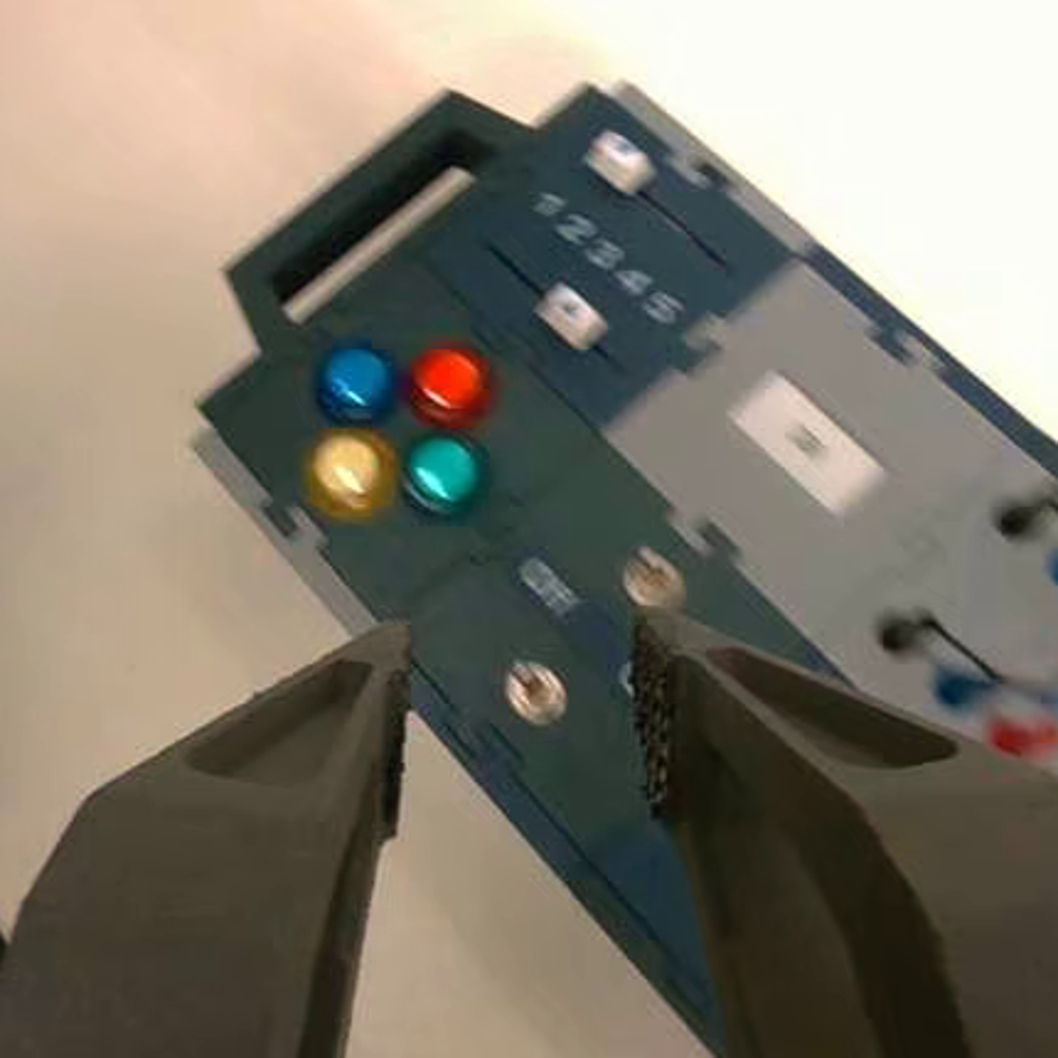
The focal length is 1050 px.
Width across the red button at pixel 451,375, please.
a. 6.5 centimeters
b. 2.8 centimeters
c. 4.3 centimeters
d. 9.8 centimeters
b.
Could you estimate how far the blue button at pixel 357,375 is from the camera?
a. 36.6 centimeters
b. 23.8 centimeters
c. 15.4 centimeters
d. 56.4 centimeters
a.
